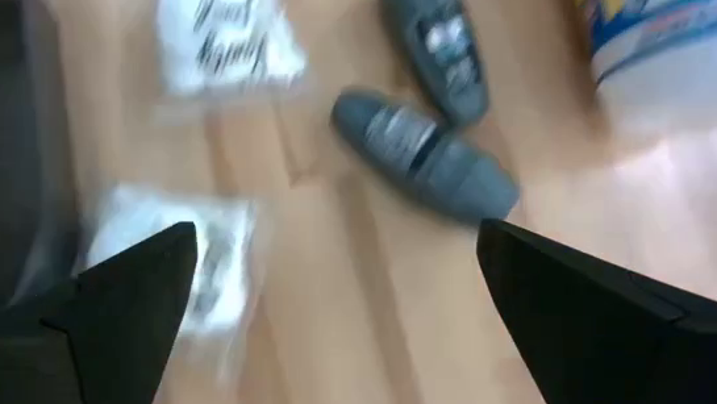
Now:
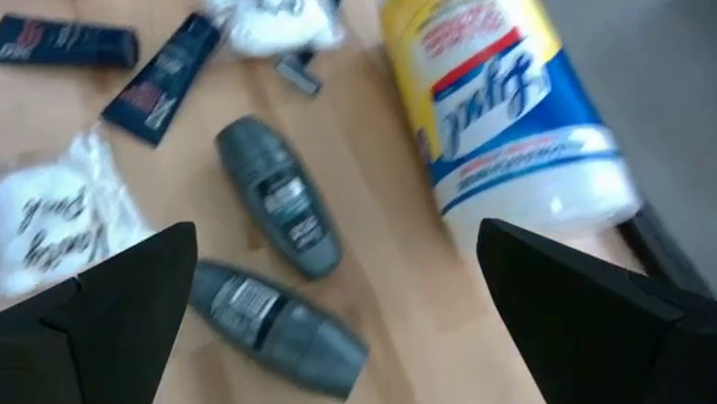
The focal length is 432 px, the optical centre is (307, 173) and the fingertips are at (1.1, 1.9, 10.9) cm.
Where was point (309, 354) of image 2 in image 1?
[462, 188]
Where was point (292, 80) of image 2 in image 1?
out of view
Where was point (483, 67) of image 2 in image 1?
out of view
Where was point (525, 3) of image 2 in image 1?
out of view
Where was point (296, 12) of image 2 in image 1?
out of view
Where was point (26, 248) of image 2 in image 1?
[200, 45]
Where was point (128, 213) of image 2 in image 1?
[284, 38]
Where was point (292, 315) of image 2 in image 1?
[447, 150]
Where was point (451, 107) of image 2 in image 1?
out of view
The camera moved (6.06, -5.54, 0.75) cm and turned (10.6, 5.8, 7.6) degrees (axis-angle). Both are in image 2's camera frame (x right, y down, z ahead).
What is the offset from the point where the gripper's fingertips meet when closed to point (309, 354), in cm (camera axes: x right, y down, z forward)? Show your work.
Match in image 1: (462, 188)
Lens distortion: small
With the camera's turn undone = (462, 188) rotated by (-10.6, -5.8, -7.6) degrees = (423, 250)
Shift in x = 423 - 309 = 114 px
Pixels from centre = 423 - 307 = 116 px
Depth = (focal length × move right - pixels from centre × move ahead) / shift = (432 × 6.06 - 116 × 0.75) / 114 = (2617.92 - 87) / 114 = 2530.92 / 114 = 22.2 cm
Right of the camera = (x - centre x) × depth / focal length = (309 - 307) × 22.2 / 432 = 0.1 cm
Down from the camera = (y - centre y) × depth / focal length = (354 - 173) × 22.2 / 432 = 9.3 cm
From the fingertips = (right, down, depth) - fingertips = (0.1, 9.3, 22.2) - (1.1, 1.9, 10.9) = (-1.0, 7.4, 11.3) cm
Between the fingers? no
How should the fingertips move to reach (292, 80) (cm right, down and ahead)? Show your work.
Match in image 1: out of view, so can't triangulate
Depth ≈ 33.2 cm
Right of the camera = (x - centre x) × depth / focal length = (292 - 307) × 33.2 / 432 = -1.2 cm
Down from the camera = (y - centre y) × depth / focal length = (80 - 173) × 33.2 / 432 = -7.1 cm
From the fingertips = (right, down, depth) - fingertips = (-1.2, -7.1, 33.2) - (1.1, 1.9, 10.9) = (-2.3, -9.0, 22.3) cm
Between the fingers? no
